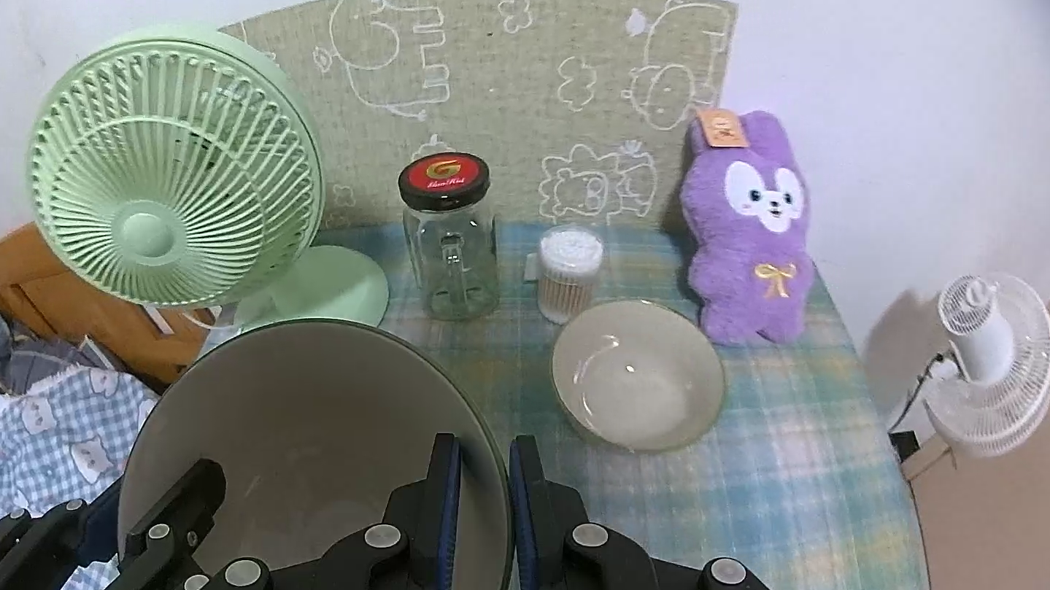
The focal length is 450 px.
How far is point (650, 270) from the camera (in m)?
0.447
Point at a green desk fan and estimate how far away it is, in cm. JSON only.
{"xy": [174, 169], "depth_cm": 18.4}
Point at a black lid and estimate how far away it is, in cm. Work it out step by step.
Pixel: (438, 182)
Opposite edges: (399, 190), (489, 173)
Apparent span = sqrt((489 - 399)**2 + (190 - 173)**2) = 92 px
Actual span ~ 6.9 cm
Distance from the camera = focal length * actual span / apparent span = 450 * 6.9 / 92 = 33.8 cm
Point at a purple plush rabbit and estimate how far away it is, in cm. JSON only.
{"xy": [746, 198], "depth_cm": 33.0}
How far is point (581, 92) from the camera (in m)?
0.367
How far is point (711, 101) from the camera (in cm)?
35.0
